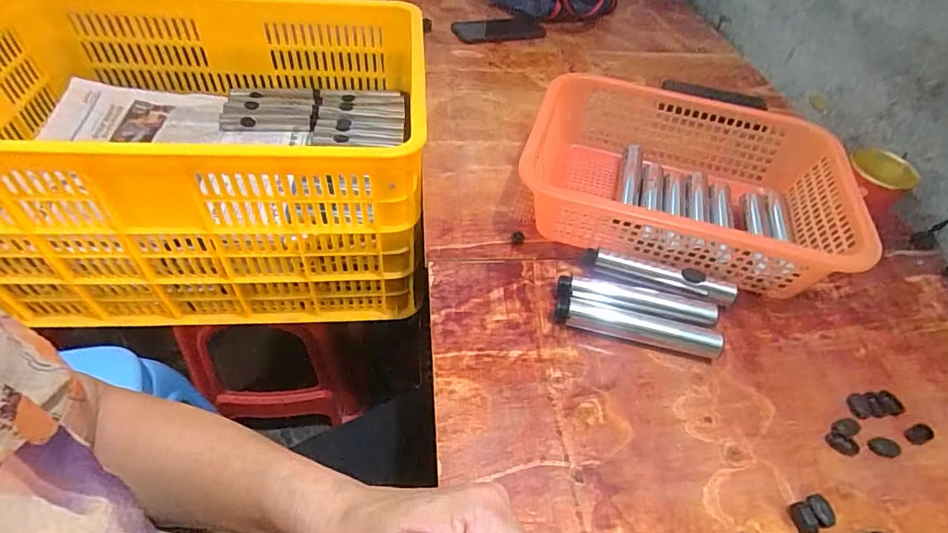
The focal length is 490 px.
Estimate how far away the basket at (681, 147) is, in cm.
55.6
